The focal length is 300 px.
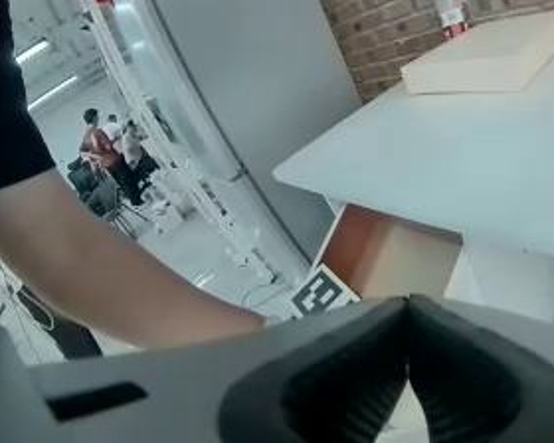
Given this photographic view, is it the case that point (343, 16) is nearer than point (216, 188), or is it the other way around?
point (343, 16)

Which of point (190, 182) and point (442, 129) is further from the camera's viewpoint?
point (190, 182)

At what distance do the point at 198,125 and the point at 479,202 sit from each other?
0.76m

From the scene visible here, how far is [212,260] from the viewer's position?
2223 millimetres

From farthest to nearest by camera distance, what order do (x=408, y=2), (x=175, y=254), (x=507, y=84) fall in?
(x=175, y=254) → (x=408, y=2) → (x=507, y=84)

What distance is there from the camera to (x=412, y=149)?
1.166 feet

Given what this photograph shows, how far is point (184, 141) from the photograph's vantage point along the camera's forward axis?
1.14m

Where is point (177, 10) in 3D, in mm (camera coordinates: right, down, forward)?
(-303, -517, 707)

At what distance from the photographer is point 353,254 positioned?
2.077ft

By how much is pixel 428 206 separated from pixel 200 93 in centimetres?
72.1

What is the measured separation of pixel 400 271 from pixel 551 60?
1.624ft

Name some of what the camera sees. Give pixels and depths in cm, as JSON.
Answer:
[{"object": "bottle", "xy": [448, 6], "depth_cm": 50.6}, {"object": "flat box", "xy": [489, 54], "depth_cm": 32.2}]

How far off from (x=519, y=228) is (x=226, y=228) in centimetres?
137.4

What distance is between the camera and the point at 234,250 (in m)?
1.67

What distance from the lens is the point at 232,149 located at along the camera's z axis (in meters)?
0.87

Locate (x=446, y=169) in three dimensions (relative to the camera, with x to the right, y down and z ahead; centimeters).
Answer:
(17.8, -5.3, 28.2)

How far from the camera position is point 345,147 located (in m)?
0.49

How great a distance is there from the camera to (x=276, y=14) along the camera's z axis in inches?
31.79
